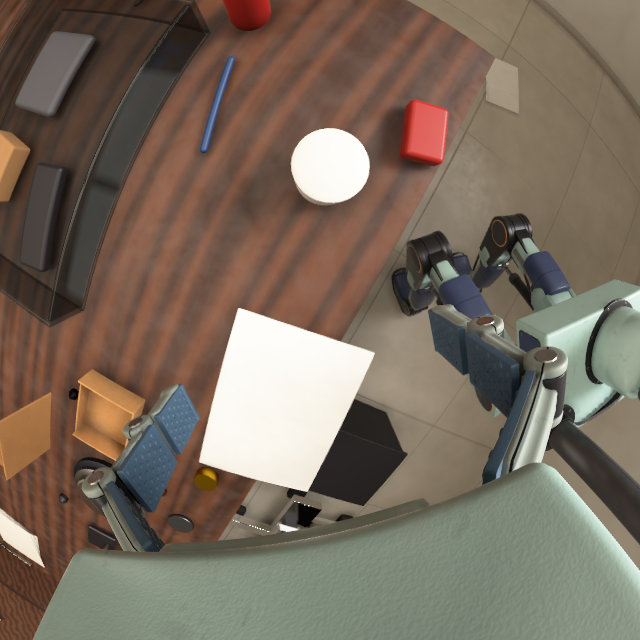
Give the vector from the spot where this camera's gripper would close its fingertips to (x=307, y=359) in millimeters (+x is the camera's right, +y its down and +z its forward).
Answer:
(-12, 35, 326)

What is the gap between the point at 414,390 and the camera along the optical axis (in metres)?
1.386

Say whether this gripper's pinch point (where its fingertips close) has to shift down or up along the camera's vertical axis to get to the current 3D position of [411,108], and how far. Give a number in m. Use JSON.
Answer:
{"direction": "up", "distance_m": 0.316}

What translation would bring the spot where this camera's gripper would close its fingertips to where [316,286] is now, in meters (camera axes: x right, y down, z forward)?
(0.002, -0.074, 0.297)

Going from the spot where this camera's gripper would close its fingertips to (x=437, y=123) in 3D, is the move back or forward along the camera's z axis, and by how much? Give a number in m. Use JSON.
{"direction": "forward", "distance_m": 0.202}

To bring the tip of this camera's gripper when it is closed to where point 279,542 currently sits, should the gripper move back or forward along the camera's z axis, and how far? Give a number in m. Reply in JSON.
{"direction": "back", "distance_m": 0.122}

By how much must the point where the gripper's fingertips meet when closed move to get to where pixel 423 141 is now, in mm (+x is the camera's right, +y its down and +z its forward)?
(148, -269, 210)

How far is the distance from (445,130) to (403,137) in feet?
0.203

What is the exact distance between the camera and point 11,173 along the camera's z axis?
0.336 m

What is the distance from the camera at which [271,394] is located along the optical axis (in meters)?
0.509

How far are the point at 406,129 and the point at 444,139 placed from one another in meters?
0.056

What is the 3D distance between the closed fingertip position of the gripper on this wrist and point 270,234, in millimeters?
314

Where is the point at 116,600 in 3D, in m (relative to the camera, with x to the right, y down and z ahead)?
(-0.033, 0.045, 0.031)

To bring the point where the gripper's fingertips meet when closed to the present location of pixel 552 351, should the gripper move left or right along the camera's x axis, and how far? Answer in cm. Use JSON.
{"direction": "right", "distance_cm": 8.4}

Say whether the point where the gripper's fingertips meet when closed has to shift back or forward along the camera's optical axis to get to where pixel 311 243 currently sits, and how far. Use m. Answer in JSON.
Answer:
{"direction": "forward", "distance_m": 0.279}

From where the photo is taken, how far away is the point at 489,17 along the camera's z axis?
884mm

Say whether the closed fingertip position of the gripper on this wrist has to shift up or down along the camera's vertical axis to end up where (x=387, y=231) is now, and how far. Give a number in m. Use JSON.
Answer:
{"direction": "up", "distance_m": 0.153}

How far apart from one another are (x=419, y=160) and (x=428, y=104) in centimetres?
8.6

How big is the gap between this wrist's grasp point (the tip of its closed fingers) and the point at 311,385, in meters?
0.349

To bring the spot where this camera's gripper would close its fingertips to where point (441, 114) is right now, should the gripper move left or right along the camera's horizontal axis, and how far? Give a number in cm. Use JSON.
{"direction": "right", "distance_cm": 17.7}
